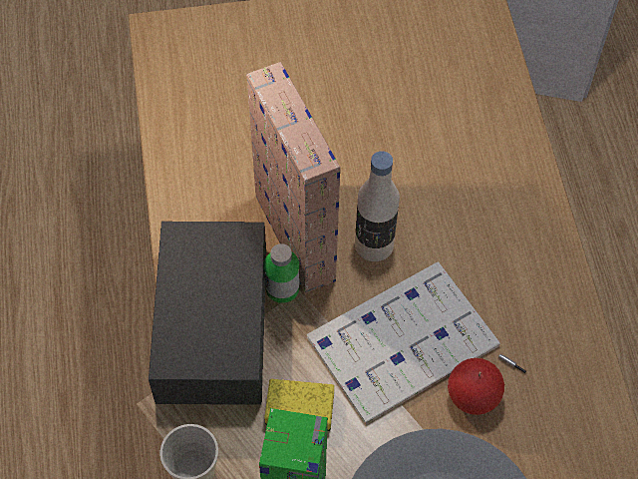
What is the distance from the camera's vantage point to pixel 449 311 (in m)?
1.772

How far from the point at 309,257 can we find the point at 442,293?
219 millimetres

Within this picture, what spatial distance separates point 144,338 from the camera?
2.427 metres

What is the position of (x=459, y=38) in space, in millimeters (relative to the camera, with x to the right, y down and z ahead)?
(239, -343, 2047)

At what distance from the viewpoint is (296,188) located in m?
1.590

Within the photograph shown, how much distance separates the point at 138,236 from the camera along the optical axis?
100.33 inches

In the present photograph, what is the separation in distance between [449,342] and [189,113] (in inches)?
22.81

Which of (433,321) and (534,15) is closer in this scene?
(433,321)

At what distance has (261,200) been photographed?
6.060 ft

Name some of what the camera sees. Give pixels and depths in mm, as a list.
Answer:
- book (402, 341): 1746 mm
- sponge (300, 398): 1681 mm

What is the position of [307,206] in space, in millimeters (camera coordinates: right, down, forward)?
(-15, -44, 1585)

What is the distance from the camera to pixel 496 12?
2.077m

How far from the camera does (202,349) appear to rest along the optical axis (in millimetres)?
1654

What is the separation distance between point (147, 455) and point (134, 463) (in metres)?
0.029

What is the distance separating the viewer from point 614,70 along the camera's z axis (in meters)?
2.781

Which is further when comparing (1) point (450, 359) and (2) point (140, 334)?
(2) point (140, 334)

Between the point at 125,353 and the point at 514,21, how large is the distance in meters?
1.073

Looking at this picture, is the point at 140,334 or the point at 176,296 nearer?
the point at 176,296
